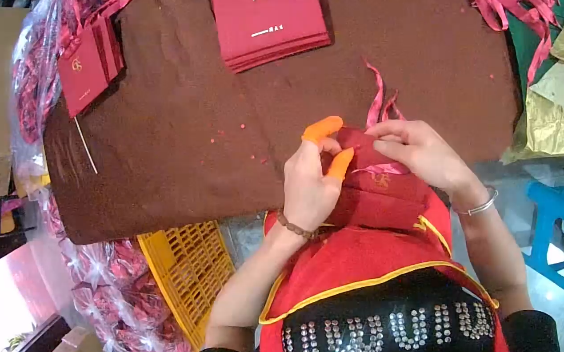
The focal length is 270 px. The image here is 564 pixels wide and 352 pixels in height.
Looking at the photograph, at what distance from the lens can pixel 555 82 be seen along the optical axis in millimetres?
239

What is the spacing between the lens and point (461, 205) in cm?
25.1

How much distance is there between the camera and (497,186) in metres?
0.74

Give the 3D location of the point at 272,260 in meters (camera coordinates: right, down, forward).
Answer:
(-0.013, 0.094, 0.298)

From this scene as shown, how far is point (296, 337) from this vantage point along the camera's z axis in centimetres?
17.8

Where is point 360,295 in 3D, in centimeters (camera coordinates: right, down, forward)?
(6.1, 9.6, 19.7)

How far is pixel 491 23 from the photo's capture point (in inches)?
10.33

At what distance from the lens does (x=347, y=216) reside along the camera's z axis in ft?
1.14

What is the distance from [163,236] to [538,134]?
2.876ft

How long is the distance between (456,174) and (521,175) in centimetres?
84.4

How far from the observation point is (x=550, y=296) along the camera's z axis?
2.409ft

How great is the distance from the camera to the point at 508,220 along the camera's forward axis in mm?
753

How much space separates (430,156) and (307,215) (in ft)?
0.47

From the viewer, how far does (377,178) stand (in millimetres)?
329

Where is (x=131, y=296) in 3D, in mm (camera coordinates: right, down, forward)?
(-402, 289, 574)

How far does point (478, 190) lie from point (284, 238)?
0.722 ft

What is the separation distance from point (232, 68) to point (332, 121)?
6.84 inches
